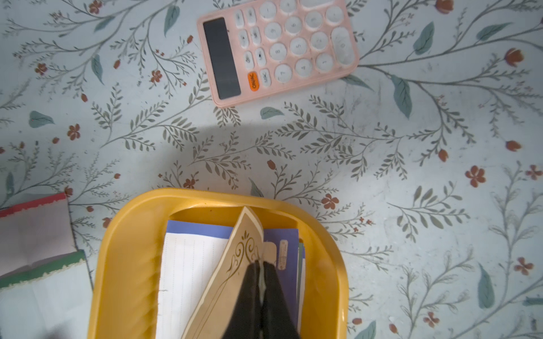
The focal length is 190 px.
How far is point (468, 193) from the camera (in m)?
0.17
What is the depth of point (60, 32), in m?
0.21
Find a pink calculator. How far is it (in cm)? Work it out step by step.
Position in the image: (276, 46)
Endpoints: (205, 63), (350, 25)
Size in pixels = sqrt((350 - 205)^2 + (63 - 25)^2) = 150 px
Real size ≈ 14.0 cm
Distance from the camera = focal length * real size / size in pixels = 190 * 14.0 / 150 = 17.7 cm
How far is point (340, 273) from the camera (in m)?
0.12
